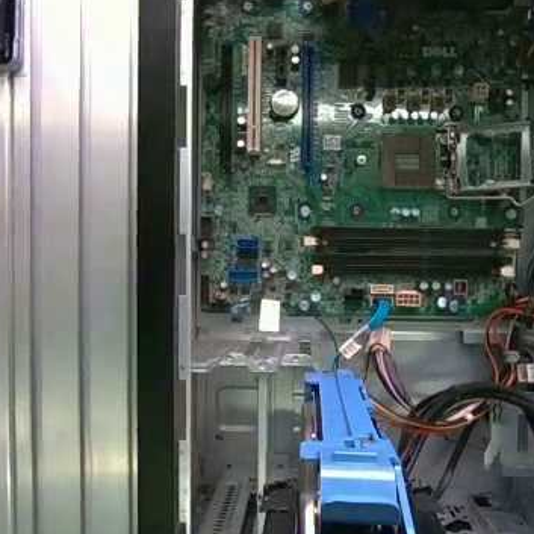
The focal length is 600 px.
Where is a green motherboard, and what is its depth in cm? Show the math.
Position in the image: (366, 158)
Opposite edges: (363, 314), (367, 29)
Size in pixels = √((367 − 363)² + (314 − 29)²) = 285 px
Physical size ≈ 21.6 cm
Depth = focal length × physical size / size in pixels = 600 × 21.6 / 285 = 45.5 cm
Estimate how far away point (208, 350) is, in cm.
38.5
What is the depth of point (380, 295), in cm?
45.5
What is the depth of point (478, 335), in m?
0.464
